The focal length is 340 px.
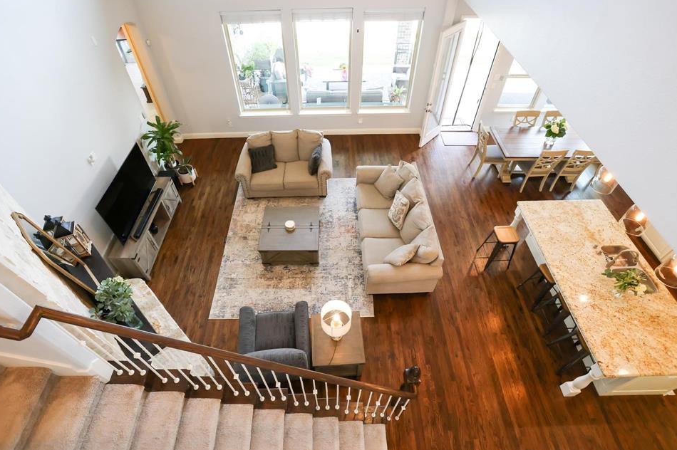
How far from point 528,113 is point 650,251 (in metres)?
2.93

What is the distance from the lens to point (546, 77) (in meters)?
3.05

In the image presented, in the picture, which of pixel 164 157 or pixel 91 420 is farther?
pixel 164 157

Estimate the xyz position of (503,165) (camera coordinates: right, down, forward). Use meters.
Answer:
(2.93, -1.06, 6.12)

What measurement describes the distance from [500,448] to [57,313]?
12.7 feet

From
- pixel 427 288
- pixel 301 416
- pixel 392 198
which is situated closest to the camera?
pixel 301 416

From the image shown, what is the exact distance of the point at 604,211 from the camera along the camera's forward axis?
4476mm

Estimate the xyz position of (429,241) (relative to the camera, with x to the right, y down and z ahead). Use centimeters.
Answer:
(109, 20, 412)

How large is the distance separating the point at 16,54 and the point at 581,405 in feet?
22.3

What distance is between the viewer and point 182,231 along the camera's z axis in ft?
17.6

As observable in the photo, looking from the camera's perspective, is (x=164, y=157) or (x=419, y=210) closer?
(x=419, y=210)

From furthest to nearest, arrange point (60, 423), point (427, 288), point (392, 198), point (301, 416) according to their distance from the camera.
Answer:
point (392, 198) > point (427, 288) > point (301, 416) > point (60, 423)

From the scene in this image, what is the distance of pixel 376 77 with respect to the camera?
6499 mm

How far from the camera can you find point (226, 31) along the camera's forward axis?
5784 millimetres

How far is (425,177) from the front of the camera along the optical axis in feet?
20.6

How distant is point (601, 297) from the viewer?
3643 millimetres

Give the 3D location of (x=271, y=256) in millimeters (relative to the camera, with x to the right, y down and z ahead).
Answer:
(-932, 442, 4742)

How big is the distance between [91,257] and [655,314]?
19.3ft

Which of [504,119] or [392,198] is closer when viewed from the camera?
[392,198]

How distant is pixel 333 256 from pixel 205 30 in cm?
434

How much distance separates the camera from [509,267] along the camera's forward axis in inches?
193

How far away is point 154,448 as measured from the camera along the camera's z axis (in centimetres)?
224

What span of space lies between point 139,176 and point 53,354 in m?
3.39
